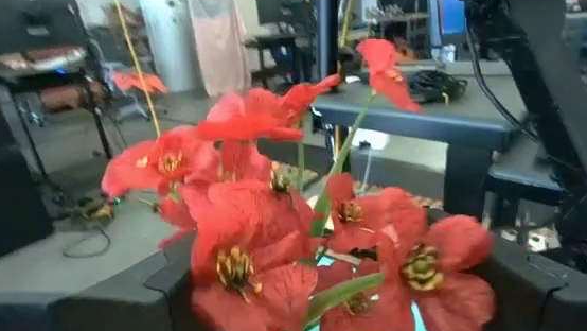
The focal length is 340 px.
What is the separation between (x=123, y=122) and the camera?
14.089ft

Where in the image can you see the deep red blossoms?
[280,286]

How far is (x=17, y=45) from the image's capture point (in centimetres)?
232.2

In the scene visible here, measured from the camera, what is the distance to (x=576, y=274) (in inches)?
2.45

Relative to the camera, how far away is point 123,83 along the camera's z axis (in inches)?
161.35

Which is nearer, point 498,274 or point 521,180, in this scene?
point 498,274

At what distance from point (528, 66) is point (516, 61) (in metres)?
0.012

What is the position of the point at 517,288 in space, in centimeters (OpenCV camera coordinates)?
(4.2, 2.3, 6.3)

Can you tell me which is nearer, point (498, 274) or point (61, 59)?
point (498, 274)

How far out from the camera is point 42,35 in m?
2.427

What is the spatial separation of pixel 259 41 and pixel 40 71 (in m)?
2.132

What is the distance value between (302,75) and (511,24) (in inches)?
156.15

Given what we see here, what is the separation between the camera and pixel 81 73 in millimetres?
2616

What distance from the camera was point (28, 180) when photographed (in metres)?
2.106

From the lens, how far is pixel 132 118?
14.560ft

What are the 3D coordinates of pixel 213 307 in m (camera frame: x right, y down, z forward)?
(-0.017, 0.030, 0.073)

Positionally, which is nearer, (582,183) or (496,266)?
(496,266)

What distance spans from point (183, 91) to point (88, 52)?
324.8 cm
